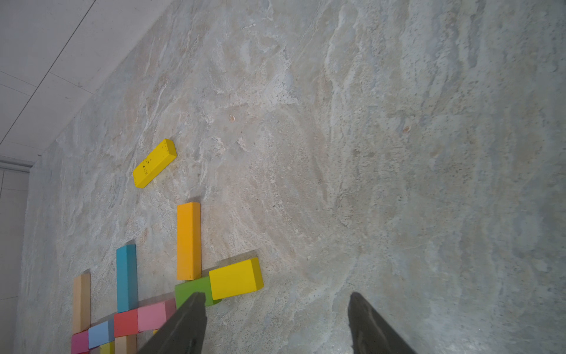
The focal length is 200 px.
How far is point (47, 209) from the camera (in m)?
0.53
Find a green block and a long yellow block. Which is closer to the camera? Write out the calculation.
Green block: pixel (199, 285), depth ≈ 23.6 cm
Long yellow block: pixel (187, 210), depth ≈ 26.4 cm
Compare the depths: 23.6 < 26.4
Closer to the camera: green block
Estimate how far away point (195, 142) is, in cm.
29.7
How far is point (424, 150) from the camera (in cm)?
16.6
